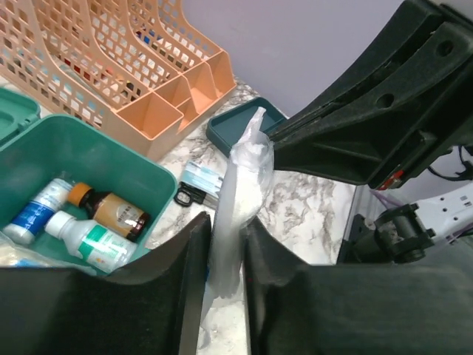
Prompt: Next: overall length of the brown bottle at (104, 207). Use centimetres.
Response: 10.0 centimeters

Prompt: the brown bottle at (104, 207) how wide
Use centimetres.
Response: 3.8 centimeters

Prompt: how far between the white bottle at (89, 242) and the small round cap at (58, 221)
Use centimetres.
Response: 4.4 centimeters

